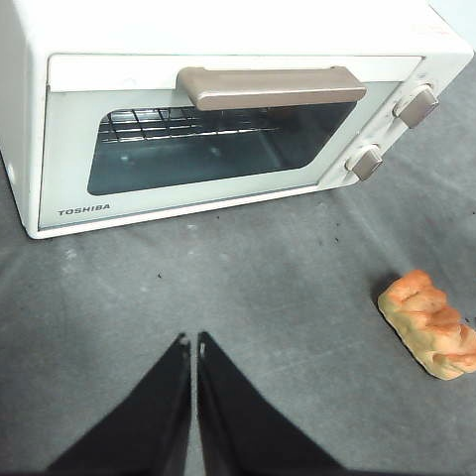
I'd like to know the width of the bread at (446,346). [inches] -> About 2.2 inches.
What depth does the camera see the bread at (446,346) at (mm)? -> I'd say 405 millimetres.
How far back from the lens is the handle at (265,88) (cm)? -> Somewhere near 27.3 centimetres.
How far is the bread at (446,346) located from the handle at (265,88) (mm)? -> Just about 293 millimetres.
